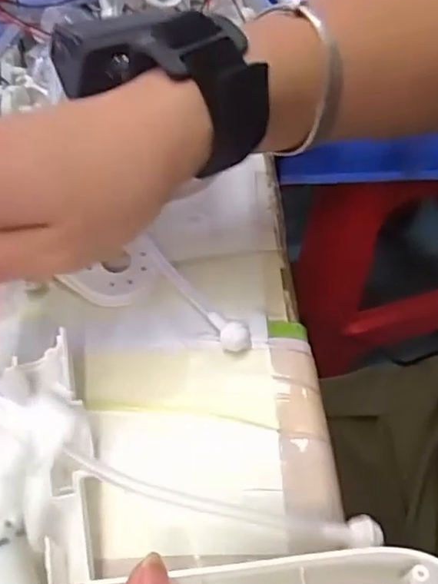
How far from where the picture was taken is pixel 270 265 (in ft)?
1.053

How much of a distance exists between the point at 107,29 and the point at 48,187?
0.093m

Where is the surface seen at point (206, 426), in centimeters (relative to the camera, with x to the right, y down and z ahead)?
(-0.6, 5.9, 25.8)

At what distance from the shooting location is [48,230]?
20.6cm

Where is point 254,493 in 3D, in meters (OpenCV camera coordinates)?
(0.014, 0.082, 0.239)

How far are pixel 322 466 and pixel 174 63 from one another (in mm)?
167

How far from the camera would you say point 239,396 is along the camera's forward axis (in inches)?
10.55

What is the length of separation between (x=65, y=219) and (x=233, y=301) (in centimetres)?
11.7

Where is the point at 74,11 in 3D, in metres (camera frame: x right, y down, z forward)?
(-0.086, -0.161, 0.364)

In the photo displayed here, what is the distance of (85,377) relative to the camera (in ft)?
0.898

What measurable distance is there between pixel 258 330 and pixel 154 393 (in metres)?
0.059

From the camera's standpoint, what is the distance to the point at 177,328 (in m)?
0.287

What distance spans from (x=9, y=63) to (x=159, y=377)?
228 mm

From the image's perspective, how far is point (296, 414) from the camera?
26.5 centimetres

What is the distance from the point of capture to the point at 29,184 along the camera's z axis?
0.197 meters

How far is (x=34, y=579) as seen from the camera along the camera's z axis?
17.9 cm

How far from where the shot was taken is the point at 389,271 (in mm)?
1201
